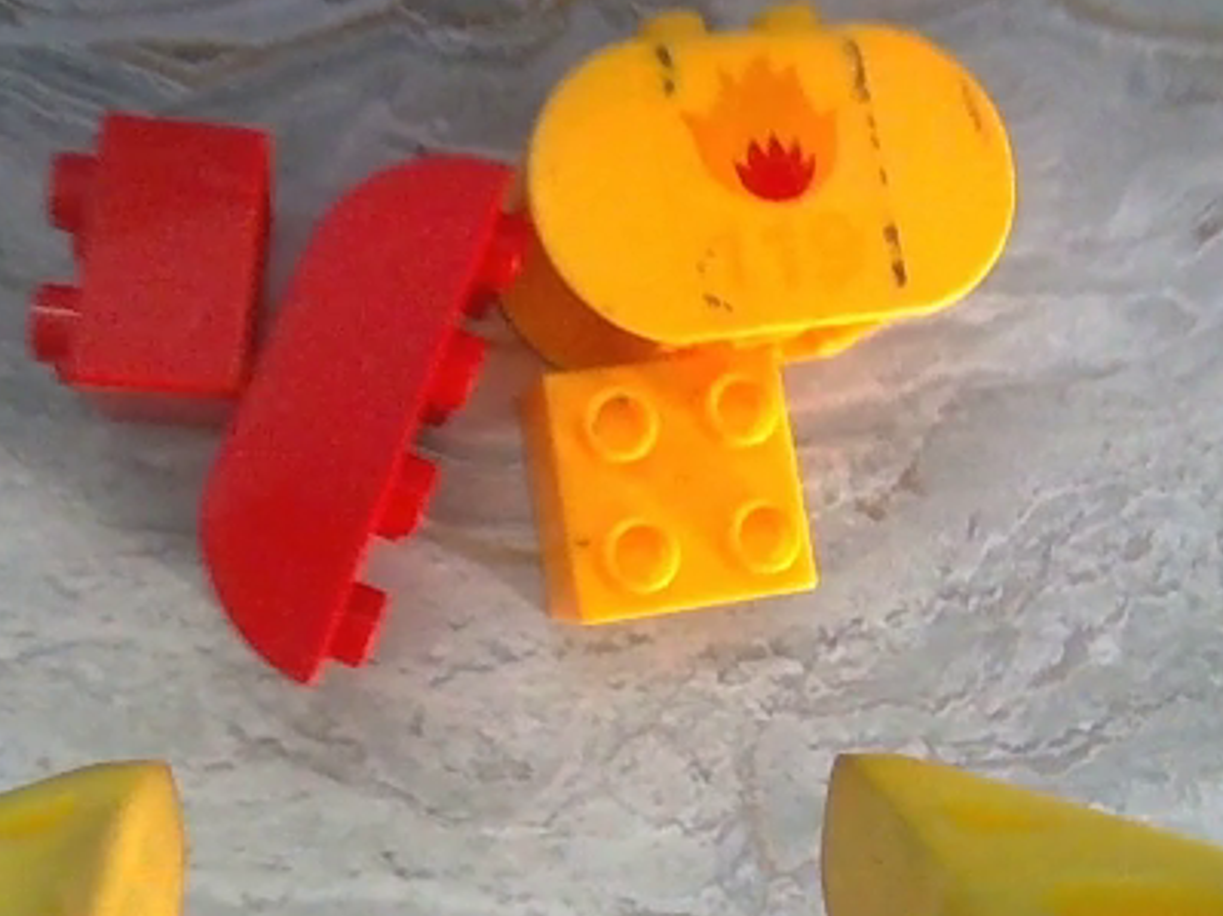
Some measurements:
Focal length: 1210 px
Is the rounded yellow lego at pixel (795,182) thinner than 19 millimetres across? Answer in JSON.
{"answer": false}

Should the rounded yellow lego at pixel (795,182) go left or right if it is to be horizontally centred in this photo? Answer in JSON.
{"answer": "left"}

